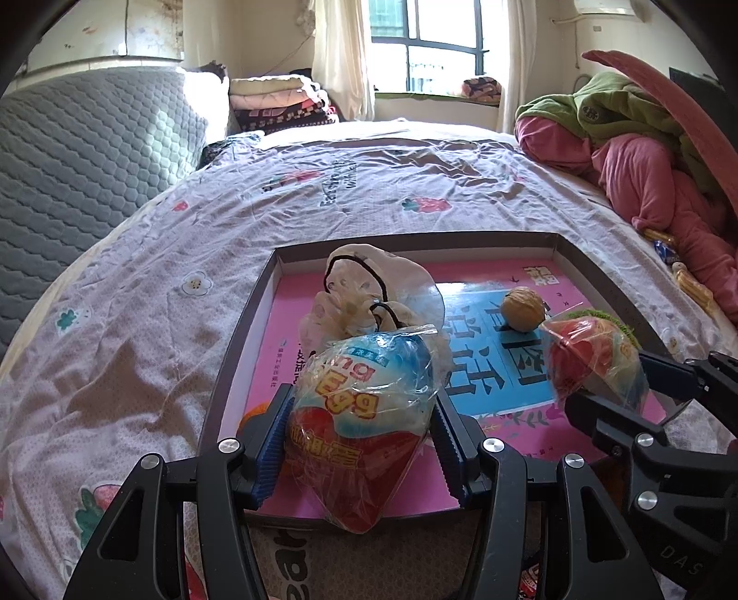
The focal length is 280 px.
1. whether the wrapped toy egg @ (365, 416) is farther from the viewer than the bed @ (185, 277)
no
2. Compared with pixel (485, 379), is the shallow box tray @ (595, 277) farther from the camera?
yes
3. Looking at this photo, what's the depth of pixel (536, 368)?
The camera is 6.4 inches from pixel (536, 368).
4. quick q: pixel (359, 116) under 200 inches from the cam?
yes
5. What is the distance between the camera and pixel (586, 236)?
It's about 12.6 inches away.
6. Hey, which is nearer the camera, pixel (274, 401) or pixel (568, 201)?
I'd say pixel (274, 401).
7. How far is pixel (472, 457) from where the picture was taken?
The depth is 2.7 inches.
